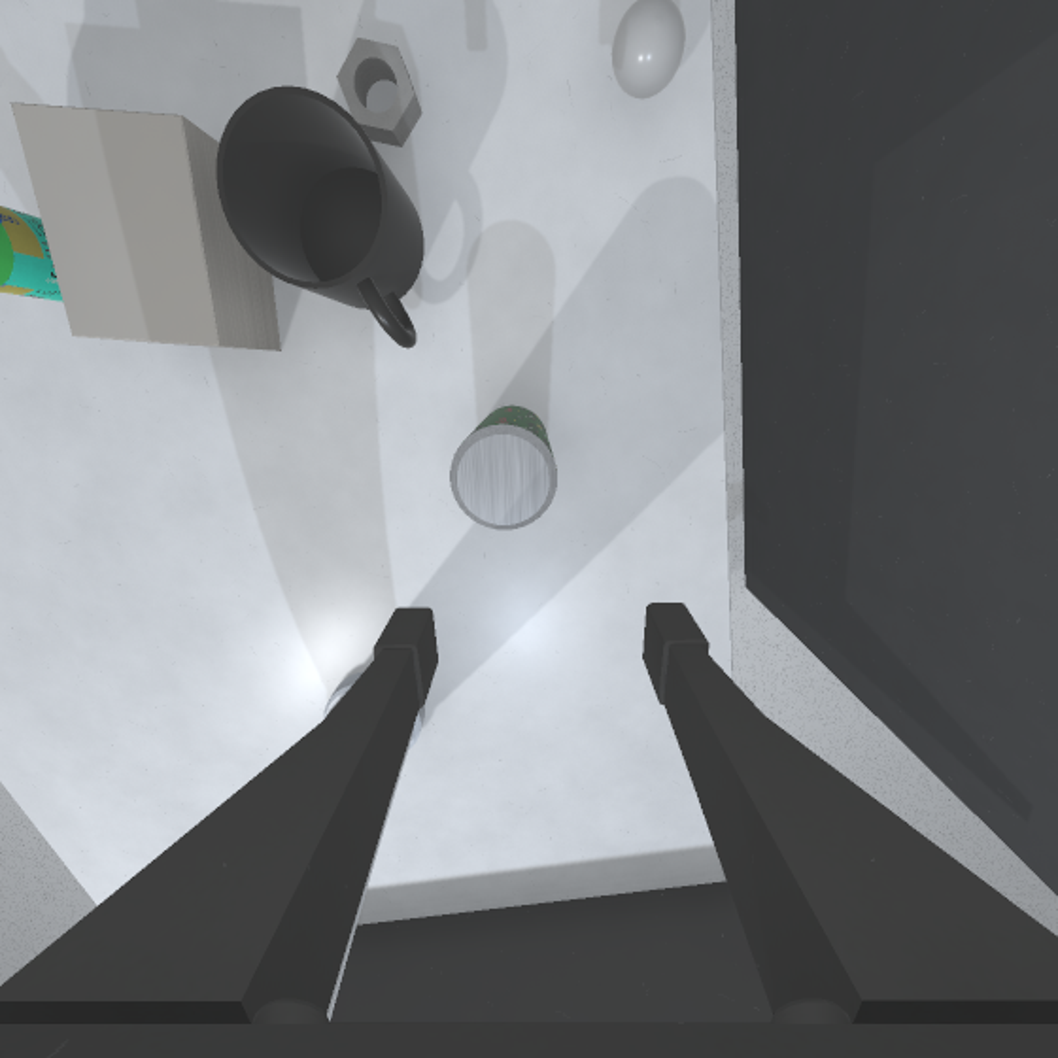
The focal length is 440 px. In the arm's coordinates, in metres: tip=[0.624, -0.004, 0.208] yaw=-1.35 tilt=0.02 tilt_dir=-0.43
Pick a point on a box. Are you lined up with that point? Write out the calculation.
Box: at (142, 229)
Where the gripper would land: (534, 500)
Error right in the image ≈ -0.205 m
Error up in the image ≈ 0.135 m
Image right, in the arm's axes = (cos(yaw), sin(yaw)) = (cos(-1.35), sin(-1.35)) = (0.219, -0.976)
Image up, in the arm's axes = (-sin(yaw), cos(yaw)) = (0.976, 0.219)
Move = error right × image right + error up × image up = -0.205 × (0.219, -0.976) + 0.135 × (0.976, 0.219) = (0.087, 0.230) m
Target = tip + move = (0.624, -0.004) + (0.087, 0.230) = (0.711, 0.226) m
Distance to move = √(0.087² + 0.230²) = 0.246 m
Lined up (within 0.02 m)? 0.246 ≥ 0.02, so no
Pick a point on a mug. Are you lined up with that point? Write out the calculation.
Mug: at (320, 204)
Where the gripper would land: (534, 500)
Error right in the image ≈ -0.134 m
Error up in the image ≈ 0.164 m
Image right, in the arm's axes = (cos(yaw), sin(yaw)) = (cos(-1.35), sin(-1.35)) = (0.219, -0.976)
Image up, in the arm's axes = (-sin(yaw), cos(yaw)) = (0.976, 0.219)
Move = error right × image right + error up × image up = -0.134 × (0.219, -0.976) + 0.164 × (0.976, 0.219) = (0.131, 0.167) m
Target = tip + move = (0.624, -0.004) + (0.131, 0.167) = (0.755, 0.163) m
Distance to move = √(0.131² + 0.167²) = 0.212 m
Lined up (within 0.02 m)? 0.212 ≥ 0.02, so no
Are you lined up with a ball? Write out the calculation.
Ball: at (648, 48)
Where the gripper would land: (534, 500)
Error right in the image ≈ 0.066 m
Error up in the image ≈ 0.219 m
Image right, in the arm's axes = (cos(yaw), sin(yaw)) = (cos(-1.35), sin(-1.35)) = (0.219, -0.976)
Image up, in the arm's axes = (-sin(yaw), cos(yaw)) = (0.976, 0.219)
Move = error right × image right + error up × image up = 0.066 × (0.219, -0.976) + 0.219 × (0.976, 0.219) = (0.228, -0.016) m
Target = tip + move = (0.624, -0.004) + (0.228, -0.016) = (0.852, -0.020) m
Distance to move = √(0.228² + (-0.016)²) = 0.229 m
Lined up (within 0.02 m)? 0.229 ≥ 0.02, so no
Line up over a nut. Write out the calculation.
Nut: at (373, 70)
Where the gripper would land: (534, 500)
Error right in the image ≈ -0.089 m
Error up in the image ≈ 0.227 m
Image right, in the arm's axes = (cos(yaw), sin(yaw)) = (cos(-1.35), sin(-1.35)) = (0.219, -0.976)
Image up, in the arm's axes = (-sin(yaw), cos(yaw)) = (0.976, 0.219)
Move = error right × image right + error up × image up = -0.089 × (0.219, -0.976) + 0.227 × (0.976, 0.219) = (0.202, 0.137) m
Target = tip + move = (0.624, -0.004) + (0.202, 0.137) = (0.826, 0.133) m
Distance to move = √(0.202² + 0.137²) = 0.244 m
Lined up before the move (within 0.02 m)? 0.244 ≥ 0.02, so no
